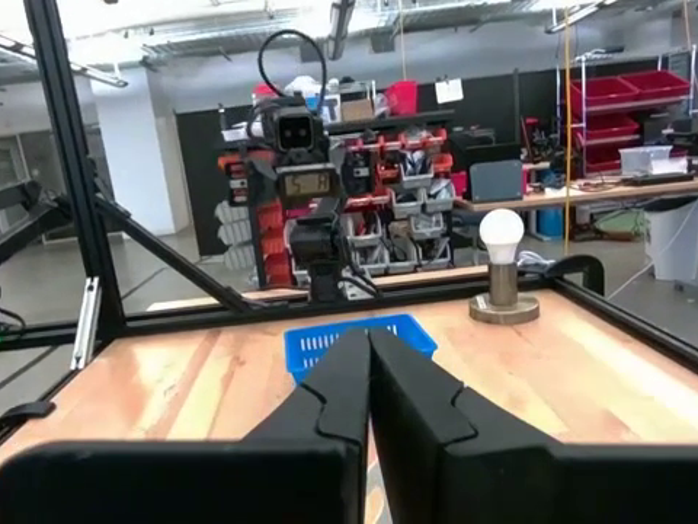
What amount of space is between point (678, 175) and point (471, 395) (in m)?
2.916

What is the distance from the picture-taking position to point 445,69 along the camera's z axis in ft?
15.152

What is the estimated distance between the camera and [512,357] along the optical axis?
0.558 meters

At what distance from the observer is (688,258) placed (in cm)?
293.3

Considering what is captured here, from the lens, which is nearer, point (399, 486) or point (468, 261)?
point (399, 486)

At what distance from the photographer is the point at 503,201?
87.74 inches

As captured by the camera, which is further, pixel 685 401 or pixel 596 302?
pixel 596 302

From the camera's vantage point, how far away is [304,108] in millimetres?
587

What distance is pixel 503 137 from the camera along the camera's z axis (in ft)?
13.266

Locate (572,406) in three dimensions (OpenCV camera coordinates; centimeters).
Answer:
(20.8, 13.6, 45.3)

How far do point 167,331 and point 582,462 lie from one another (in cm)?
79.1

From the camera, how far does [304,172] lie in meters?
0.574

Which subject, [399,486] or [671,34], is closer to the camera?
[399,486]

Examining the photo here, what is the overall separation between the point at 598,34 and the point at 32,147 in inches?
221.37

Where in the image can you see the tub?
(314, 344)

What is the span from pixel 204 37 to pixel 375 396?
5.090 meters

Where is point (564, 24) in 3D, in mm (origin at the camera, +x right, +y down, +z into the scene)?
(1998, -2209, 4500)

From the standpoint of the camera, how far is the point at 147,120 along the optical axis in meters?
4.753
